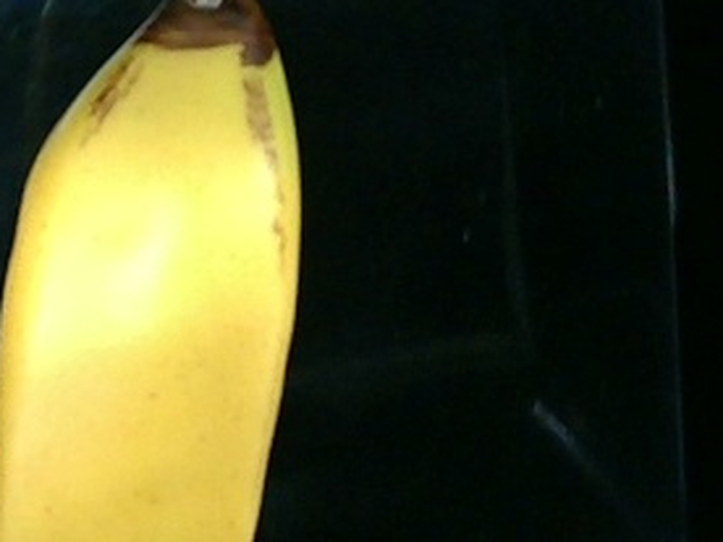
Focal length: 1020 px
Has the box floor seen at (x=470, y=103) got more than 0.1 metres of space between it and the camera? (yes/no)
yes

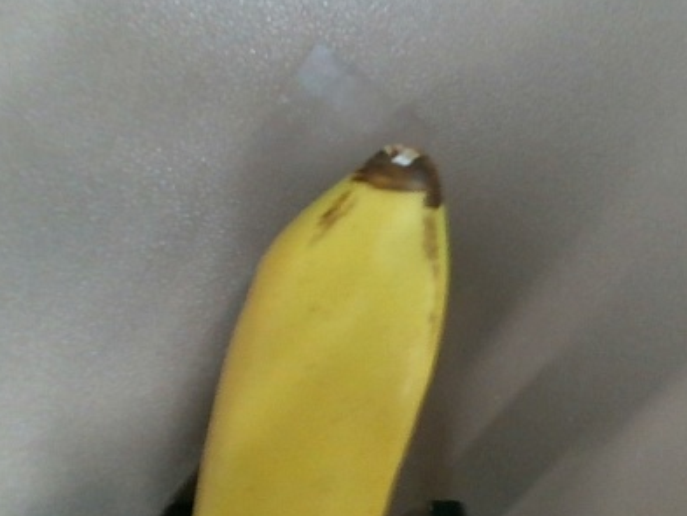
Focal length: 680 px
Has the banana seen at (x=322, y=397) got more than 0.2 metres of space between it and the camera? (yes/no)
no

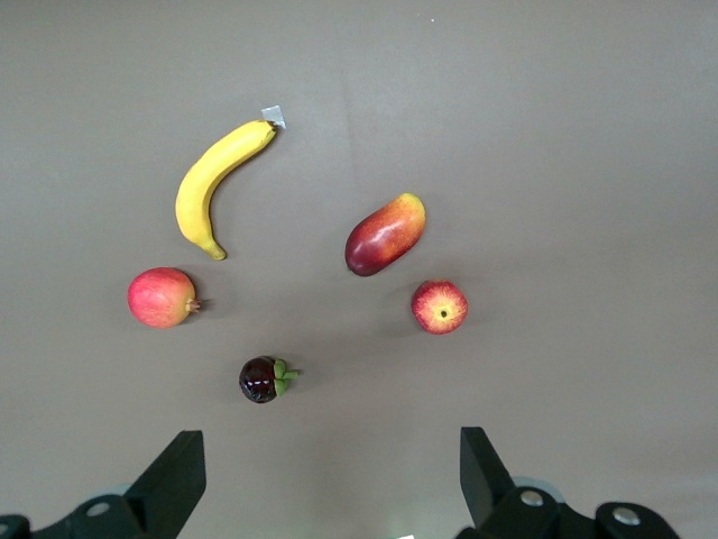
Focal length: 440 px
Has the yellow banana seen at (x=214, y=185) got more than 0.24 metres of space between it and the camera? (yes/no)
yes

